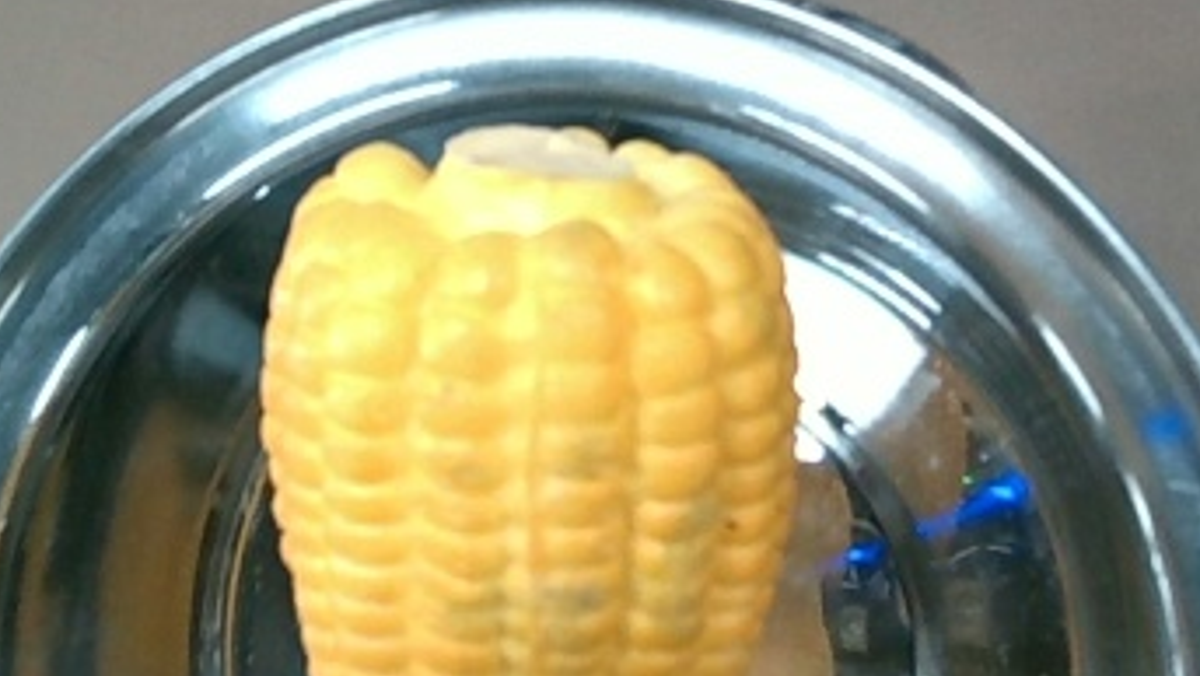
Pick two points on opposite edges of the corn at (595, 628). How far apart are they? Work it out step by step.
Actual span: about 4.3 cm
Edge pixels: (302, 628), (757, 628)
Span in the image = 757 - 302 = 455 px
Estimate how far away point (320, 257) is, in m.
0.119
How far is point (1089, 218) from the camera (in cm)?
19.3
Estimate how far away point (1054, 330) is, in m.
0.199
